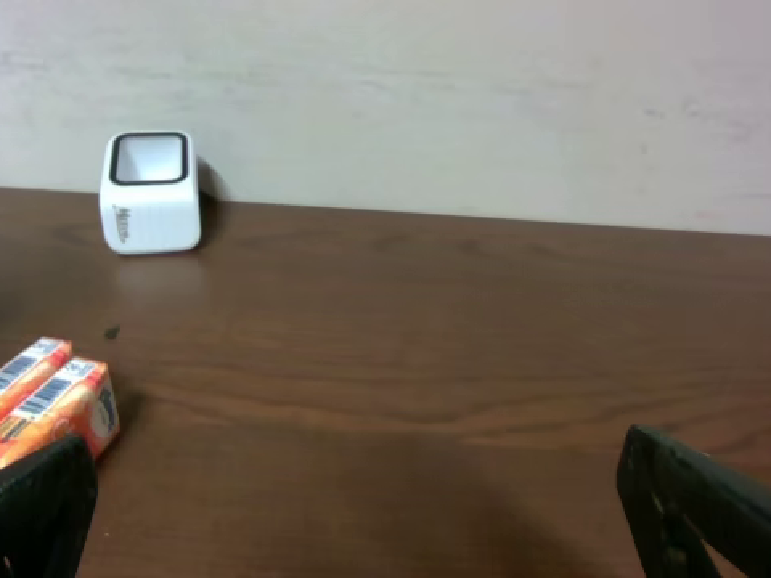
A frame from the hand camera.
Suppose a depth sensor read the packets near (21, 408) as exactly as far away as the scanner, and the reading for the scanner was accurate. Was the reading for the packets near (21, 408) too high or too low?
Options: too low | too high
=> too high
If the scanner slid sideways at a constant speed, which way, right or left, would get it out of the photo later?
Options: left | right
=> right
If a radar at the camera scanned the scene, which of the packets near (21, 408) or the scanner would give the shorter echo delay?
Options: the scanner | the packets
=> the packets
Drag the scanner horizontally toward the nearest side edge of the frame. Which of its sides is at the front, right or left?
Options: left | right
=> left
